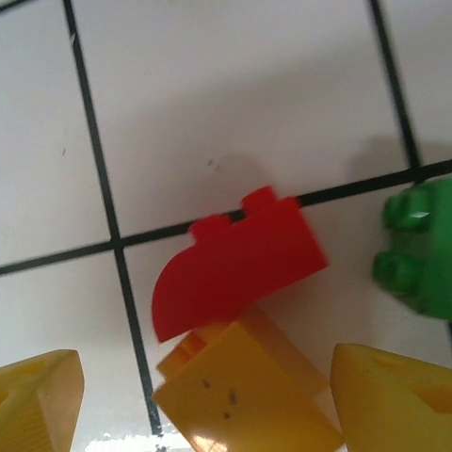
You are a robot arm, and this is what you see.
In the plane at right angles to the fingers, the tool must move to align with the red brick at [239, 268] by 9 mm right and 22 mm up.
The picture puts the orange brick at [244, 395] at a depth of 92 mm.
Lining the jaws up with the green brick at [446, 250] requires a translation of 53 mm right and 32 mm up.
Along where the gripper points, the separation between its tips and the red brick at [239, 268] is 11 mm.
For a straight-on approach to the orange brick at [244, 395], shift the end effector 10 mm right and 5 mm down.
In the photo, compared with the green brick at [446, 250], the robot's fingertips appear lower.
